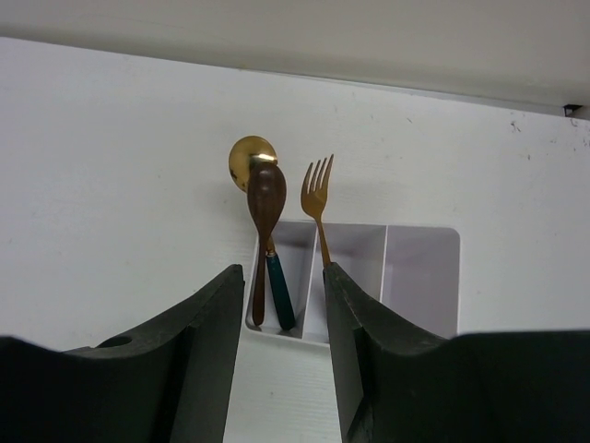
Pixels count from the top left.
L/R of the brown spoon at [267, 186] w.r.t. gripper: Left.
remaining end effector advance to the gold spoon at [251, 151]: 14.9 centimetres.
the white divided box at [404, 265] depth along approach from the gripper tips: 12.1 centimetres.
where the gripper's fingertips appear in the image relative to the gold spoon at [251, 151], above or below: Below.
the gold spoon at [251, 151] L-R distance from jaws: 3.0 centimetres to the left.
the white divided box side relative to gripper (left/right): Right.
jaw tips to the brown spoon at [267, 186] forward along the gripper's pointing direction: 12.2 centimetres.
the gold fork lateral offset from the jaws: 1.9 centimetres to the right.
